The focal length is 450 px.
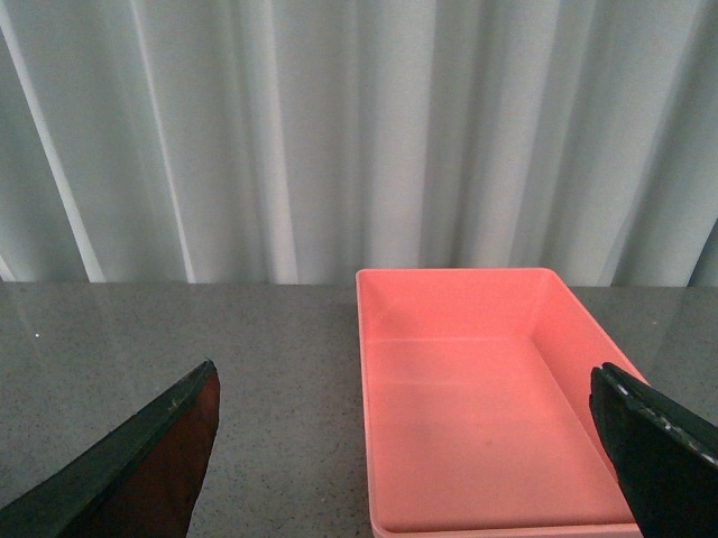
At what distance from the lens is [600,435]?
0.319 ft

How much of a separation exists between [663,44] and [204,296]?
68.5 cm

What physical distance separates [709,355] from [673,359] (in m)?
0.050

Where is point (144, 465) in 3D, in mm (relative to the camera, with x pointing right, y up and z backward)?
(-34, -31, -71)

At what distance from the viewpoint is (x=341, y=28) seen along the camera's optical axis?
55.3cm

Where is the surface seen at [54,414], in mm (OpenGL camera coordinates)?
(-327, -151, -475)

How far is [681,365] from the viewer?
1.774ft

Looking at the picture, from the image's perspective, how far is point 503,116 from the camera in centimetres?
58.6

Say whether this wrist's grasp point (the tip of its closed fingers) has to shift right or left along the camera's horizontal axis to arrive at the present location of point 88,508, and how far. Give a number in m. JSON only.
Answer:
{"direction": "left", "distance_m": 0.045}

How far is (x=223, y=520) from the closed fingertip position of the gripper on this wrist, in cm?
35.2

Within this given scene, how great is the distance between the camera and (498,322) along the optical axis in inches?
22.59

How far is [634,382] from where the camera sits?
8.9 cm

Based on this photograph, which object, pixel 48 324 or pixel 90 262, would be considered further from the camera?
pixel 90 262

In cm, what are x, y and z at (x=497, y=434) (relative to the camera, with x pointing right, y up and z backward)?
(14.0, -16.2, -44.9)

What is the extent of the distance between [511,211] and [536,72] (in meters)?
0.187

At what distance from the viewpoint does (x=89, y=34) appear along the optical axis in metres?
0.557

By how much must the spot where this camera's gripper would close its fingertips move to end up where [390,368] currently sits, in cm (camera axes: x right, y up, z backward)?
(3.0, -9.0, -43.4)

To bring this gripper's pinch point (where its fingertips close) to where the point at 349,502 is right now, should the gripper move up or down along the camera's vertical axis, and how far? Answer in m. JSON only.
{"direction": "down", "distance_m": 0.177}

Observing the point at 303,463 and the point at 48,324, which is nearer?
the point at 303,463

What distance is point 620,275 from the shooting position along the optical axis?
718 mm

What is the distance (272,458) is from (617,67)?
61.3 cm

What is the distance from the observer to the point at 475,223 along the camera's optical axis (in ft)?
2.243

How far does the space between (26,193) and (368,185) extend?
0.508 m

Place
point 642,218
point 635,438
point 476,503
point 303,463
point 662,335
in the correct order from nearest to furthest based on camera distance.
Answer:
point 635,438, point 476,503, point 303,463, point 662,335, point 642,218

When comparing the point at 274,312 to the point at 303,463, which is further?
the point at 274,312

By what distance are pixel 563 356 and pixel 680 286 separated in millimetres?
353

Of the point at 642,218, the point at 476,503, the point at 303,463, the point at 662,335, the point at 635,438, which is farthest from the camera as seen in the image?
the point at 642,218
